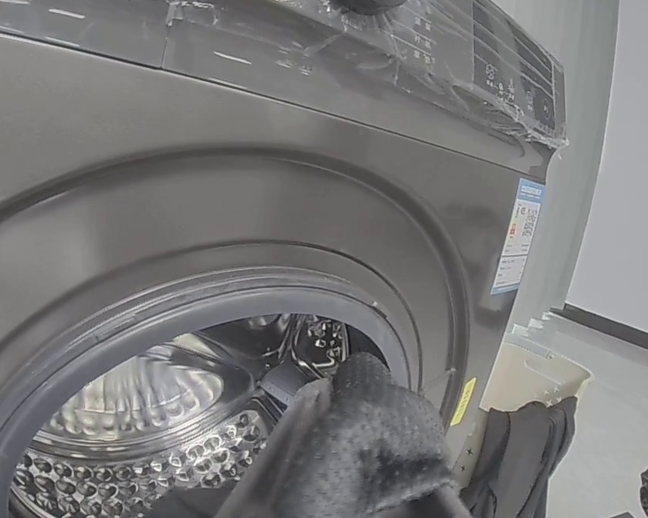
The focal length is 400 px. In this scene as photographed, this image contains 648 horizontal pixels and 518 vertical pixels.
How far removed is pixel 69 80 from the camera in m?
0.12

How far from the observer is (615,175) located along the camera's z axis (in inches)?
77.24

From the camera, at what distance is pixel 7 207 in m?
0.13

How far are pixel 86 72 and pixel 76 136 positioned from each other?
0.02 m

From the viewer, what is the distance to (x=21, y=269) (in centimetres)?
14.4

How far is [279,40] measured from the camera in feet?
0.52

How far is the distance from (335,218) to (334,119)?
6.0 centimetres

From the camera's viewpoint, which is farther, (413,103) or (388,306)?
(388,306)

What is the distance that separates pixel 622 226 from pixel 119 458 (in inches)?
98.87

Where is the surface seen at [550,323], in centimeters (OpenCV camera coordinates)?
(131.2, 42.2, 218.7)

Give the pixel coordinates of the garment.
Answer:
(371,453)

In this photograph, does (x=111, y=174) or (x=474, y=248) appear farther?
(x=474, y=248)

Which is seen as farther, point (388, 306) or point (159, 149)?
point (388, 306)

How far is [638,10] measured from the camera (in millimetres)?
1662

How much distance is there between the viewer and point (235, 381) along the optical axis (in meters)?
0.62

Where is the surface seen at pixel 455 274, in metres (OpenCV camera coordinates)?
(0.105, 0.015, 0.318)

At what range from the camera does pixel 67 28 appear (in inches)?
4.43

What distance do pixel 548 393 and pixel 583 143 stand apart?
151.6 cm
